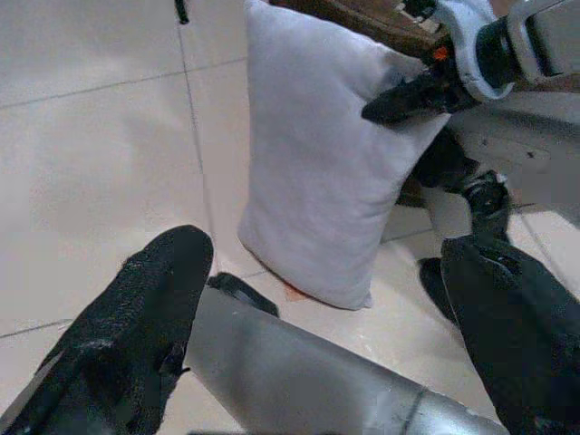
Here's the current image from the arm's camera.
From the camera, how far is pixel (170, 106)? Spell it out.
Eighty-seven centimetres.

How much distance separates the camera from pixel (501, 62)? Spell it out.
Twenty-six centimetres.

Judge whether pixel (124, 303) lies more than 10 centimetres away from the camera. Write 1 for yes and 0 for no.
0

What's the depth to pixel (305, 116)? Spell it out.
Forty-four centimetres.

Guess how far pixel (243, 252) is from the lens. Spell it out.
Seventy-three centimetres.

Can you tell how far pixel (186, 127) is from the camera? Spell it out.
Eighty-five centimetres.

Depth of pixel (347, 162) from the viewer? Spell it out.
Forty-four centimetres.

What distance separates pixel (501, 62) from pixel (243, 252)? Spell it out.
Fifty-six centimetres.

